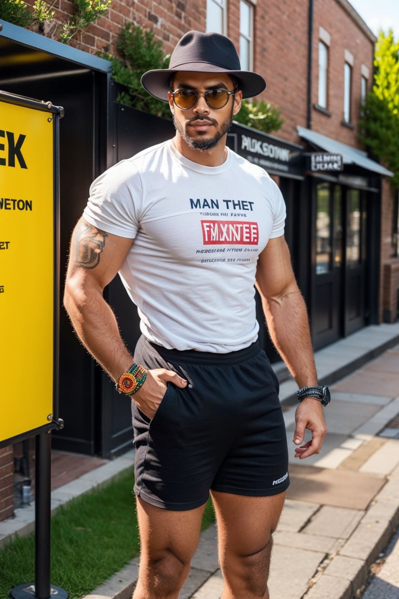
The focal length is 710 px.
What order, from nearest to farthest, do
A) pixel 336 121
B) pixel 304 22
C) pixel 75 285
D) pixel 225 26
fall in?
pixel 75 285 < pixel 225 26 < pixel 304 22 < pixel 336 121

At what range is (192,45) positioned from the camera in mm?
2291

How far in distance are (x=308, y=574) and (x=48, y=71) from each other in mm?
3379

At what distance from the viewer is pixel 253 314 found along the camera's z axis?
248cm

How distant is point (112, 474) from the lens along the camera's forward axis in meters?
4.66

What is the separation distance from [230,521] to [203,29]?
17.8 feet

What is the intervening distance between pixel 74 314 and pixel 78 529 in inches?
78.8

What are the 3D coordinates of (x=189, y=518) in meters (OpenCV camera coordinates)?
(-0.03, 0.69, 2.24)

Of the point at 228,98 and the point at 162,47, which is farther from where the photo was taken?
the point at 162,47

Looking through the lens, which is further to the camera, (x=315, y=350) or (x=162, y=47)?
(x=315, y=350)

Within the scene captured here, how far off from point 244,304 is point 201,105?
0.66 metres

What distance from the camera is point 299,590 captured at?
11.2ft

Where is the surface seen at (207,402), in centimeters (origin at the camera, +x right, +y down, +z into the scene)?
(2, 32, 223)

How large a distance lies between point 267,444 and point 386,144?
1243cm

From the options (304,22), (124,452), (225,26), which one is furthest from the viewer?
(304,22)

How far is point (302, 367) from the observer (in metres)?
2.59

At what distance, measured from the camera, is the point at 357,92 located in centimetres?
1339

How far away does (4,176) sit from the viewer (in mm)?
2703

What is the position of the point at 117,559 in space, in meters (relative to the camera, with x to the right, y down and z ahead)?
(-0.40, 1.26, 3.46)

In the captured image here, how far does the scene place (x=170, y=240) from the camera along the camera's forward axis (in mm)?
2182

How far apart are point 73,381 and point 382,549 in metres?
2.37

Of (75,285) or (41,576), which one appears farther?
(41,576)

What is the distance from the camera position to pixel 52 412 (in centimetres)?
302
